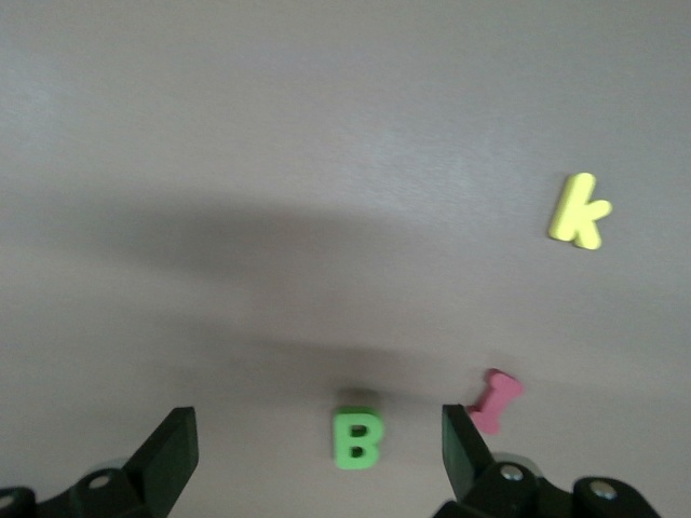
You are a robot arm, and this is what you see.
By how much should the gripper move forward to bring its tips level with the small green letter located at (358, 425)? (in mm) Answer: 51
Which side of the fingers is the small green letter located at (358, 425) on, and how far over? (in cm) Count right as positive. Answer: +1.7
